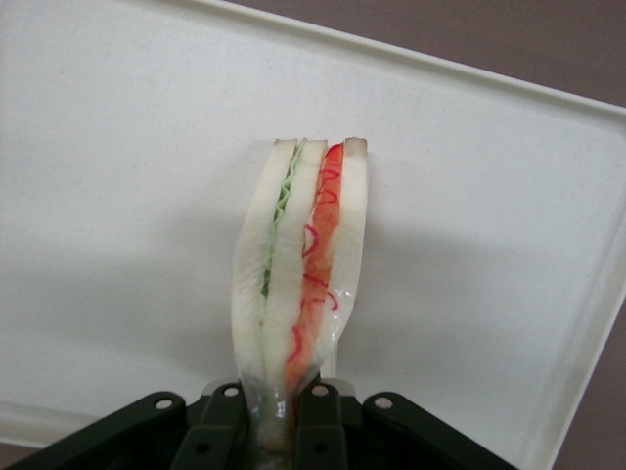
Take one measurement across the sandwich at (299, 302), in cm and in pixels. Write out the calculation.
True span ≈ 4.0 cm
Endpoints: (232, 295), (352, 308)
Span in pixels = √((352 − 232)² + (308 − 295)²) = 121 px
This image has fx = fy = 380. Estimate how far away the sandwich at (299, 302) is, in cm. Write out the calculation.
Distance = focal length × true span ÷ span in pixels = 380 × 4.0 ÷ 121 = 12.6 cm
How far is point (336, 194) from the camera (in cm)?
14.4
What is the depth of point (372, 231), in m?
0.219
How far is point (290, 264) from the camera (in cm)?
12.8
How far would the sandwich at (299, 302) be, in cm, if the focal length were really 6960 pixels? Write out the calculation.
Distance = focal length × true span ÷ span in pixels = 6960 × 4.0 ÷ 121 = 230.1 cm
